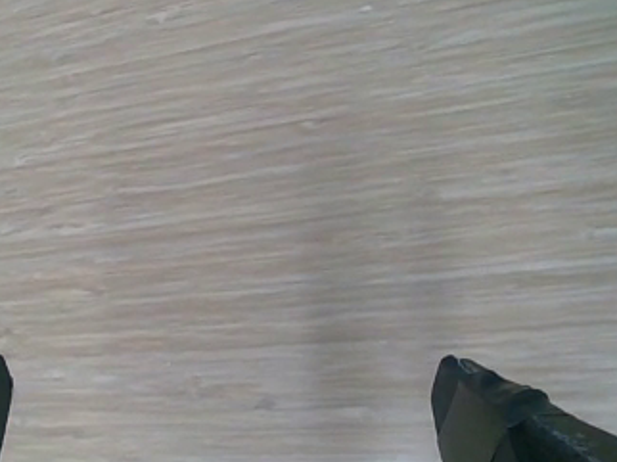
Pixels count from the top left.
Prompt: Has the spot at pixel x=330, y=357 got more than 20 centimeters of space between it and the camera?
Response: Yes.

Prompt: What's the straight distance from the spot at pixel x=10, y=165 over to the spot at pixel x=284, y=271, in centimeters?
Response: 16.3

Prompt: quick q: the spot at pixel x=163, y=163 under 70 centimeters from the cam?
Response: Yes.

